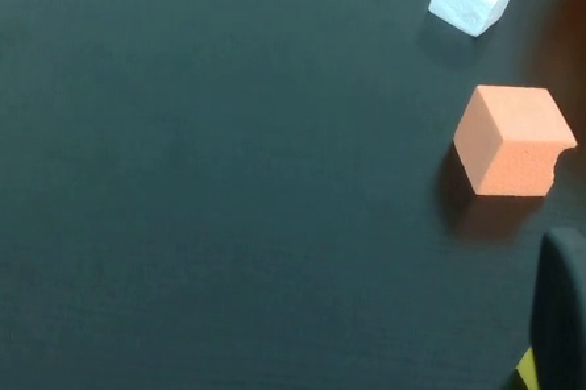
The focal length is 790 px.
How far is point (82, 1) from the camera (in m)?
0.426
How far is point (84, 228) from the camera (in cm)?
31.4
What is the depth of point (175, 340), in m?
0.284
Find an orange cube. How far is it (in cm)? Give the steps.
Location: (512, 133)
Endpoints: (454, 140), (574, 140)
Size in the image = 574 - 454 = 120 px
True size ≈ 5.6 cm
Distance from the camera = focal length · true size / size in the image = 790 · 5.6 / 120 = 36.9 cm
